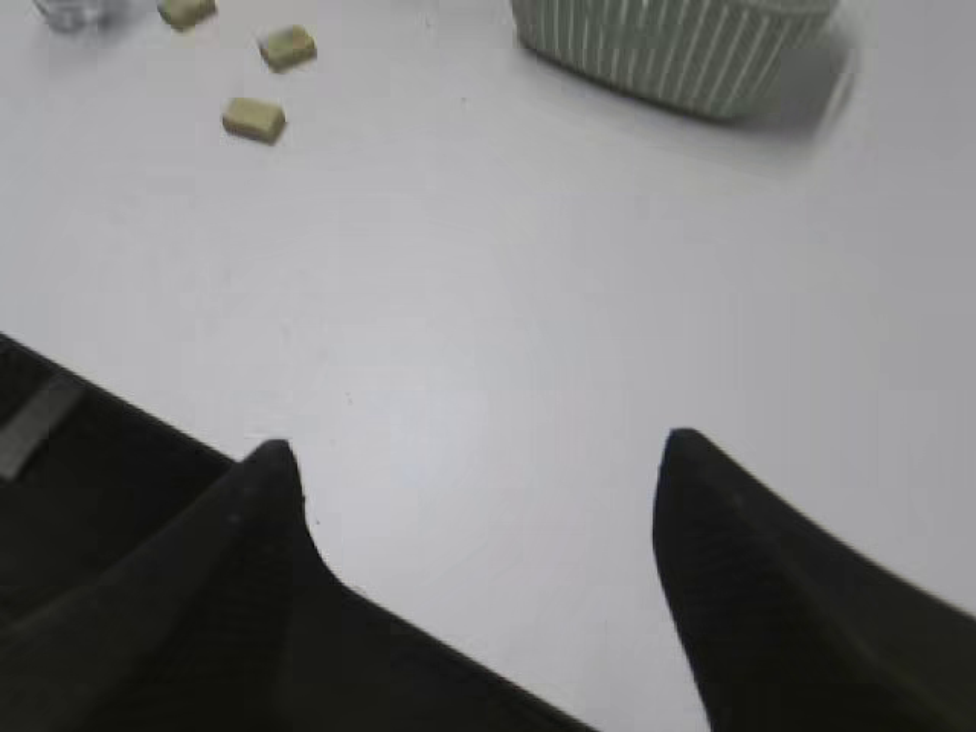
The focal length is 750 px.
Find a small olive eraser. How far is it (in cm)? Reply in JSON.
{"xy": [249, 118], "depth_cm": 45.9}
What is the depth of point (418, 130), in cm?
47.5
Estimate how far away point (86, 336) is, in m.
0.394
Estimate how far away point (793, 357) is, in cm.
39.8
